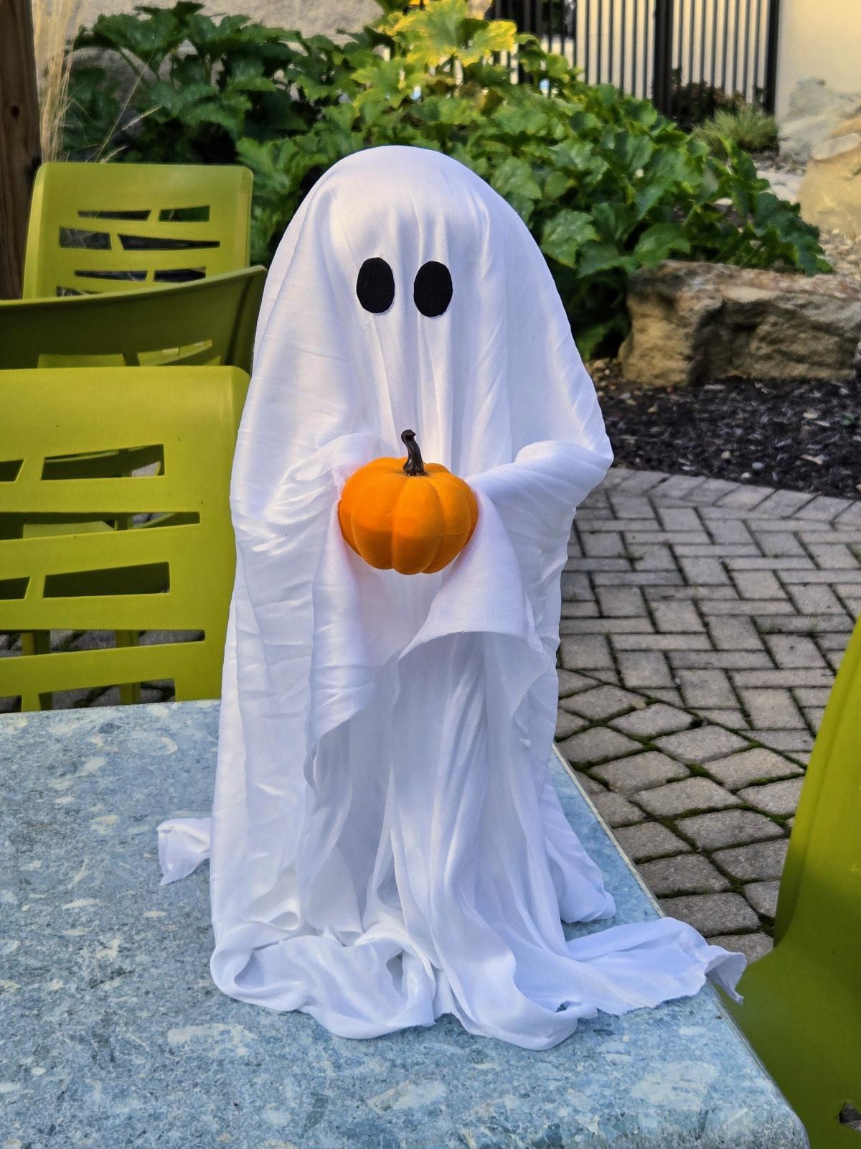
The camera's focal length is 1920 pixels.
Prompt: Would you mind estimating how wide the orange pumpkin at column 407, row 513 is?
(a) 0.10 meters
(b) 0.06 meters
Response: (a) 0.10 meters

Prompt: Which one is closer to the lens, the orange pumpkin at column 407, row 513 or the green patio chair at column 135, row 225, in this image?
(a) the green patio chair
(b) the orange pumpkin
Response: (b) the orange pumpkin

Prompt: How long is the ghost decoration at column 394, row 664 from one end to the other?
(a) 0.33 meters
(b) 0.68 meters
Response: (b) 0.68 meters

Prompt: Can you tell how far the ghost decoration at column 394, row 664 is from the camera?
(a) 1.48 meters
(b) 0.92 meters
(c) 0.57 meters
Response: (a) 1.48 meters

